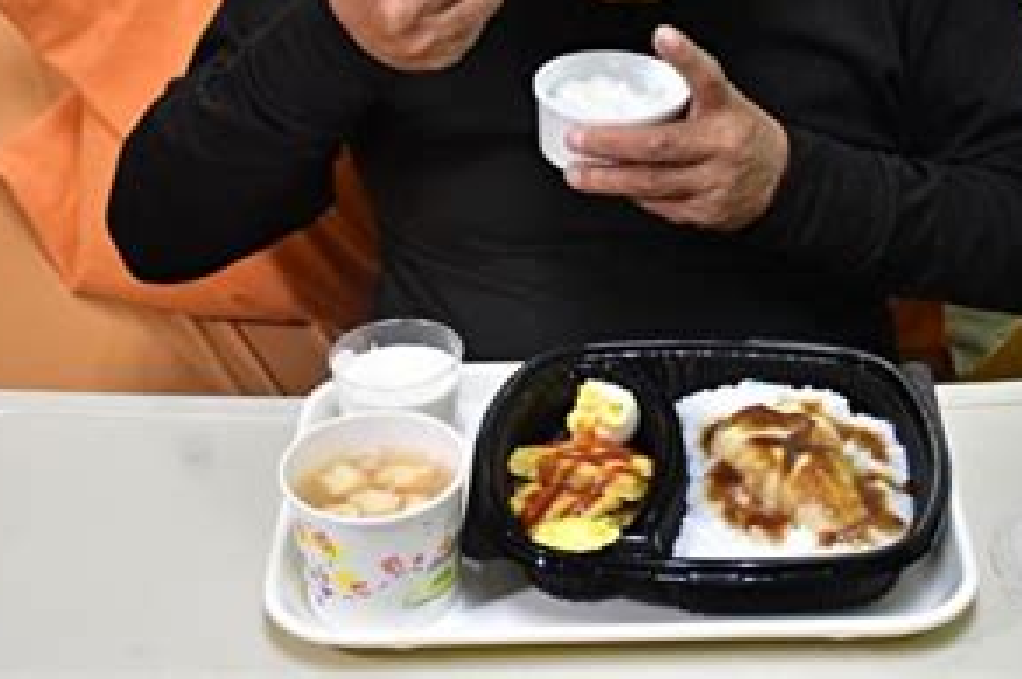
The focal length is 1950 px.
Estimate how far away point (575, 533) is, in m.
1.141
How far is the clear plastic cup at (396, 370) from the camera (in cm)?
130.0
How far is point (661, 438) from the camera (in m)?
1.203
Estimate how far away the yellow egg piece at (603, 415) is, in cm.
125.1
